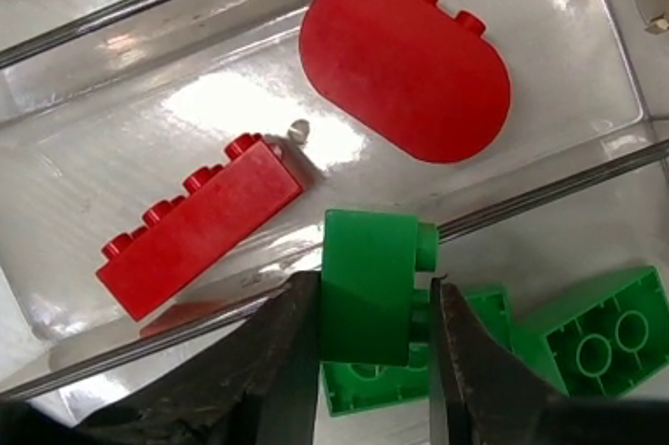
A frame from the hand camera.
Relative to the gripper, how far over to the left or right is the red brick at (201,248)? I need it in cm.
My estimate is 5 centimetres left.
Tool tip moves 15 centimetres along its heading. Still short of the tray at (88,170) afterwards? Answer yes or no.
No.
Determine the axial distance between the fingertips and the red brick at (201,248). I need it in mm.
36 millimetres.
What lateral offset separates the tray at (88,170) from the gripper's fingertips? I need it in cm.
Approximately 10 centimetres left.
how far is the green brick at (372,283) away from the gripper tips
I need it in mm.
Roughly 8 millimetres.
